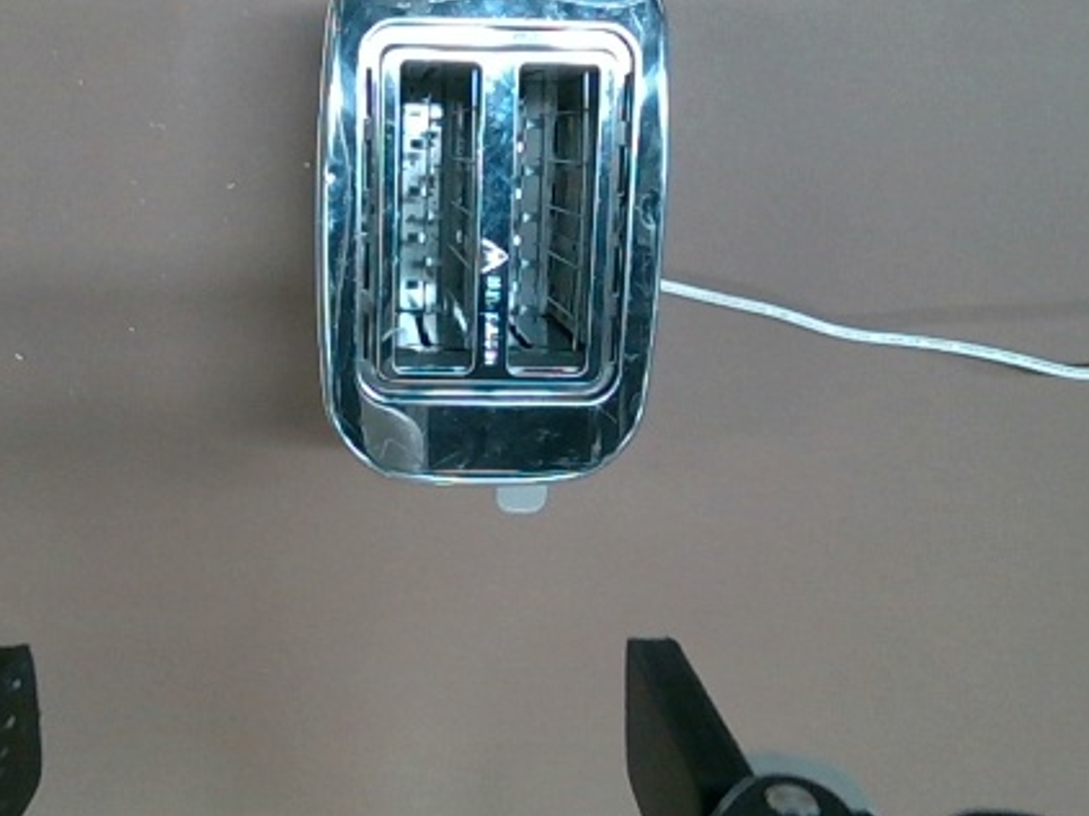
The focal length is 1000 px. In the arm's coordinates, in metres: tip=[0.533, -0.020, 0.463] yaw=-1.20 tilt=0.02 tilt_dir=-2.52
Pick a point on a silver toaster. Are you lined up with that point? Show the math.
Silver toaster: pixel (491, 125)
Spot straight below the gripper: (364, 338)
Error right in the image: about 0.058 m
Error up in the image: about 0.093 m
Image right, in the arm's axes = (cos(yaw), sin(yaw)) = (cos(-1.20), sin(-1.20)) = (0.362, -0.932)
Image up, in the arm's axes = (-sin(yaw), cos(yaw)) = (0.932, 0.362)
Move = error right * image right + error up * image up = 0.058 * (0.362, -0.932) + 0.093 * (0.932, 0.362) = (0.108, -0.020) m
New position = tip + move = (0.533, -0.020) + (0.108, -0.020) = (0.641, -0.040) m
Distance to move = sqrt(0.108^2 + (-0.020)^2) = 0.110 m
Lined up (within 0.02 m)? 0.110 >= 0.02, so no
